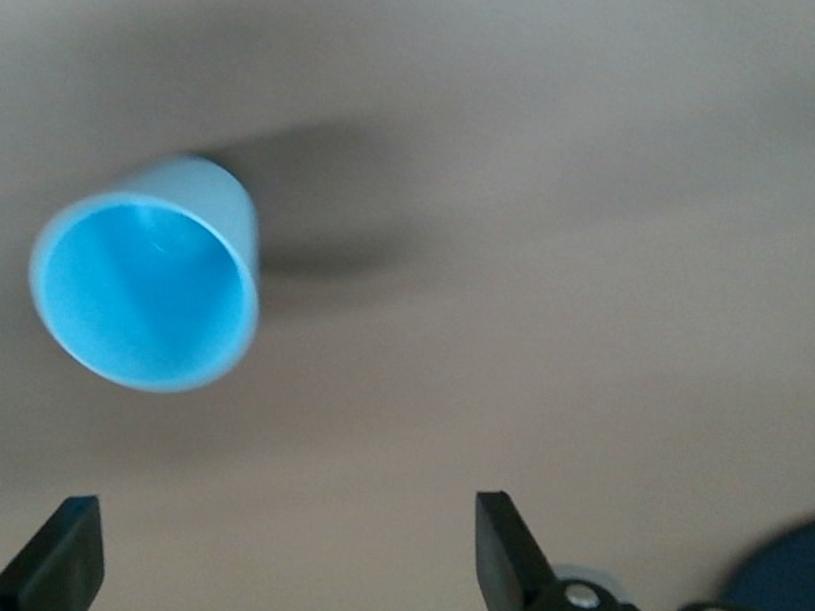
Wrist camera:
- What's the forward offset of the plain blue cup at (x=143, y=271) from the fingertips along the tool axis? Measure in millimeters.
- 130 mm
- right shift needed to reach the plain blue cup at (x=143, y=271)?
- no
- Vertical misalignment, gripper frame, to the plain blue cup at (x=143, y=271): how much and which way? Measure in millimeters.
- up 44 mm
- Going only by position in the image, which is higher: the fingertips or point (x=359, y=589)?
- the fingertips
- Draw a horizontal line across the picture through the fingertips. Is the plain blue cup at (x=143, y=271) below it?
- no
